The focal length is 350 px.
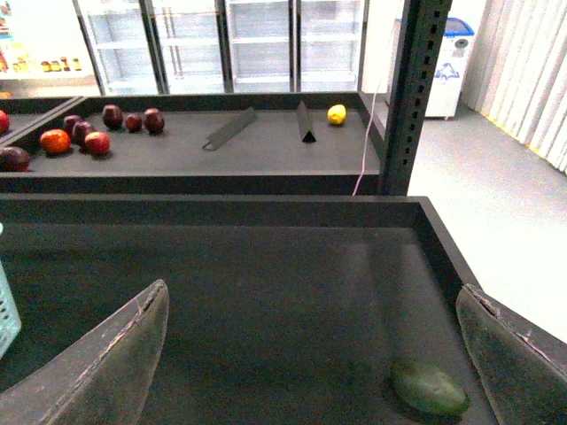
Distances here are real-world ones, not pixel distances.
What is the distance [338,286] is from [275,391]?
23.5cm

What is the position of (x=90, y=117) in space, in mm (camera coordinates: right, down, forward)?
(-816, -422, 1480)

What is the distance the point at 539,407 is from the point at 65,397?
0.091m

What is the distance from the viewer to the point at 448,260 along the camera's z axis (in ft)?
2.074

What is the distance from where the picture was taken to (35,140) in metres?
1.208

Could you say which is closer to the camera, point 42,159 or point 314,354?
point 314,354

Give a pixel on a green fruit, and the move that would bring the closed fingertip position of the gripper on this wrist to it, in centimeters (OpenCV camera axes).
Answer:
[430, 388], offset (17.6, 19.3, 33.8)

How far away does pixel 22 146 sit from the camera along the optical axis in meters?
1.150

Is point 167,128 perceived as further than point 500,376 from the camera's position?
Yes

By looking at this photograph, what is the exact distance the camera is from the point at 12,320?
546 mm

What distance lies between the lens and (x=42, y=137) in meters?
1.178

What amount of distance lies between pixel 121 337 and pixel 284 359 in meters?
0.492

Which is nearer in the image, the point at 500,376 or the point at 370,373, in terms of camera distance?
the point at 500,376

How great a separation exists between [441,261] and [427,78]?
343 mm

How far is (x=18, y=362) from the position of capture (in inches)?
20.35

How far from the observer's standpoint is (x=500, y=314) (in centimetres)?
8.4

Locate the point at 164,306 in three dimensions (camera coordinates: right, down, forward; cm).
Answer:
(-3.3, 2.5, 9.7)

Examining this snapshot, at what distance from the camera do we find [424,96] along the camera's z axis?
0.671m
